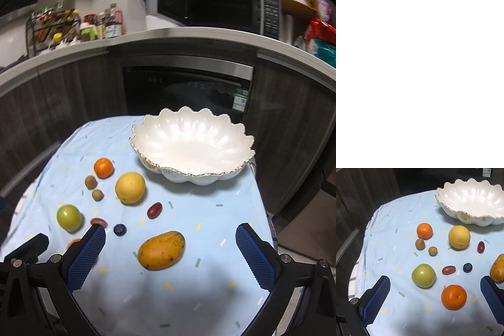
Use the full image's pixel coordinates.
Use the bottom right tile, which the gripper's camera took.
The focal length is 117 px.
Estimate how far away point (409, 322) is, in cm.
18.7
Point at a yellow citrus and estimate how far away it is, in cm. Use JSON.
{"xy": [459, 237], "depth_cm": 26.3}
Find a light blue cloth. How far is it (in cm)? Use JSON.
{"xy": [398, 221], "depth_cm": 39.6}
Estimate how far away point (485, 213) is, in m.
0.367
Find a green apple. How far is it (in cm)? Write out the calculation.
Location: (423, 276)
Endpoints: (414, 268), (433, 283)
Apparent size = √((433 − 414)² + (283 − 268)²) = 24 px
True size ≈ 4.7 cm
Depth = focal length × true size ÷ apparent size = 117 × 4.7 ÷ 24 = 22.9 cm
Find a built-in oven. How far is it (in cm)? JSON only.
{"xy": [442, 169], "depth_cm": 55.5}
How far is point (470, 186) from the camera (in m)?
0.440
